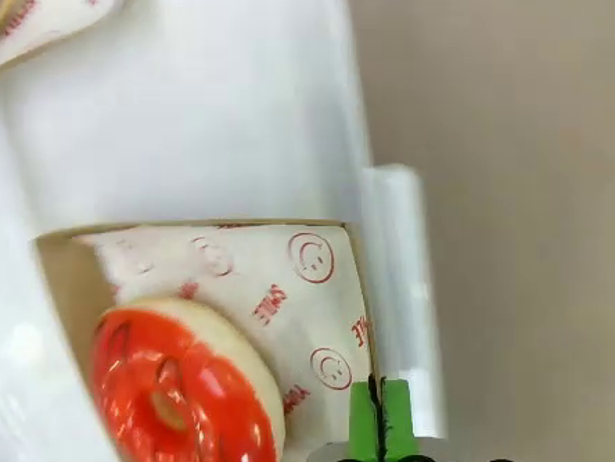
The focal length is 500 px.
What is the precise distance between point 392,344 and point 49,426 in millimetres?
203

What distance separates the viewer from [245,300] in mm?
177

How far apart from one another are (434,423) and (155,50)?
0.200 meters

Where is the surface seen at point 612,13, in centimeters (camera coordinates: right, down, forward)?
(12.4, -9.3, 16.7)

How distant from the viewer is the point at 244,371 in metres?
0.166

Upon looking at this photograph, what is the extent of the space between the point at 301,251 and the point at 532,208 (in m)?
0.105

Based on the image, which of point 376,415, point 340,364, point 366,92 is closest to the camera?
point 376,415

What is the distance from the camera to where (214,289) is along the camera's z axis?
0.600ft

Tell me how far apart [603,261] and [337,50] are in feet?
0.502

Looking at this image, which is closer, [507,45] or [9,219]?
[507,45]

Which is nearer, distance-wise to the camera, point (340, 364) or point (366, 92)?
point (340, 364)

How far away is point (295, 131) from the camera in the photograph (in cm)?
18.6

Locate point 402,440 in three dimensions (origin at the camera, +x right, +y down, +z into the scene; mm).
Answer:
(23, 52, 115)

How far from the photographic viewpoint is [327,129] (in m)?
0.182

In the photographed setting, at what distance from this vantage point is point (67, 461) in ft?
0.847

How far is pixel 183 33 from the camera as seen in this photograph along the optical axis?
0.176 meters

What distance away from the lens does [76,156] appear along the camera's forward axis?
0.195 meters
